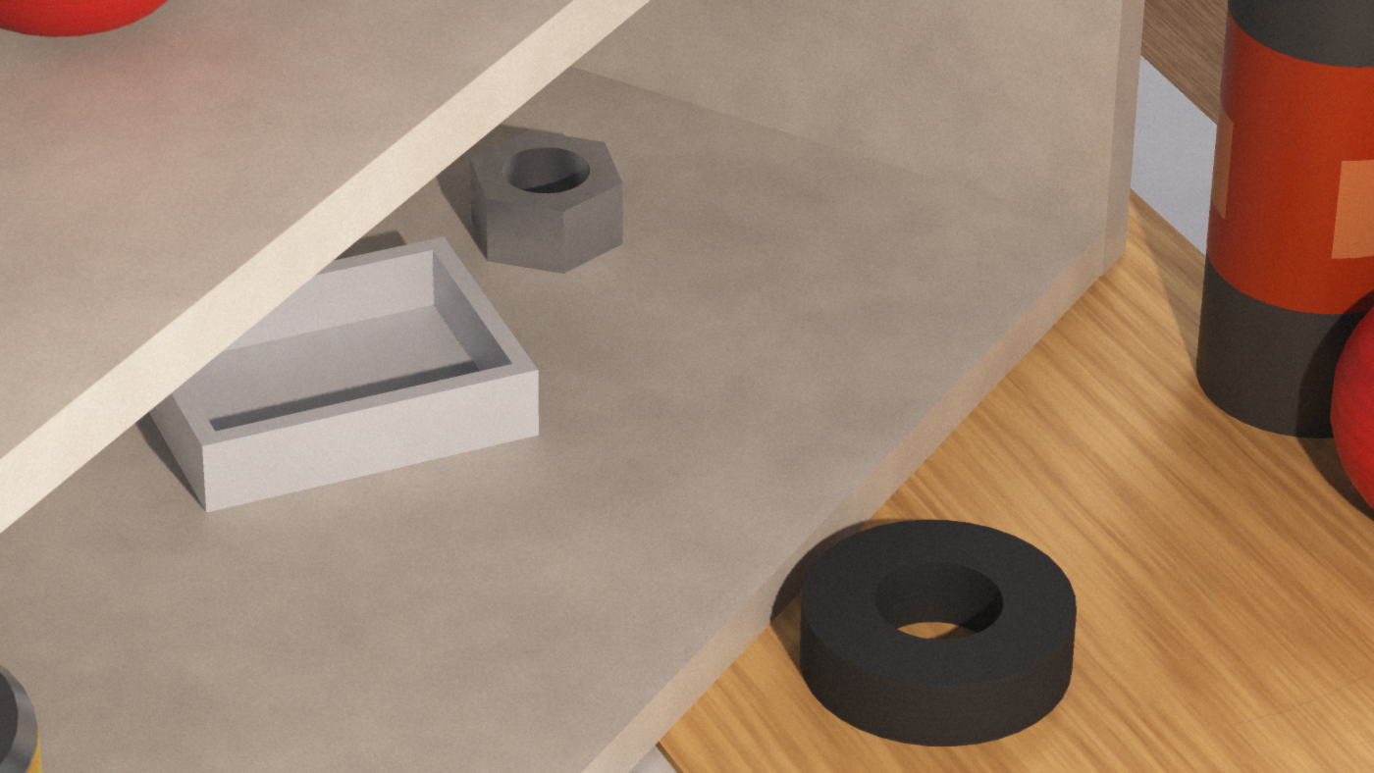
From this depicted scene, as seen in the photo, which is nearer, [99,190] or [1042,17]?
[99,190]

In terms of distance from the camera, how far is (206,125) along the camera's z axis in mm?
899

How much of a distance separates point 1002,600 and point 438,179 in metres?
0.251

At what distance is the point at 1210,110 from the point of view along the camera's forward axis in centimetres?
283.5

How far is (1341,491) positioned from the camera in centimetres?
118.5

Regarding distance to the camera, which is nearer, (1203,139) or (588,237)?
(588,237)

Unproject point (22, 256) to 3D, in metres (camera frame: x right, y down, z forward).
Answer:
(-0.127, -0.025, 0.858)

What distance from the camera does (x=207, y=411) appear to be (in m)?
1.179

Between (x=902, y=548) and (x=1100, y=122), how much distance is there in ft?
0.566

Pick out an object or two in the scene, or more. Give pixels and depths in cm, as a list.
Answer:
- tray (353, 382): 119.0 cm

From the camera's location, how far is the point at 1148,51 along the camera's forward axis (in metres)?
2.895

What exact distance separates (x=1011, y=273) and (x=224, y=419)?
225mm

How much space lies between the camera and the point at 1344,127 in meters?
1.150

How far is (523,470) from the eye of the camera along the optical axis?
1163 mm

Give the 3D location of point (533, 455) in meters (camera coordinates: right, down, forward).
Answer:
(-0.040, 0.018, 1.169)

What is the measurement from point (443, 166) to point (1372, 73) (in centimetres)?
32.1

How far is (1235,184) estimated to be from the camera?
3.864 feet

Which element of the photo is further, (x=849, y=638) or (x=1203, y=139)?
(x=1203, y=139)
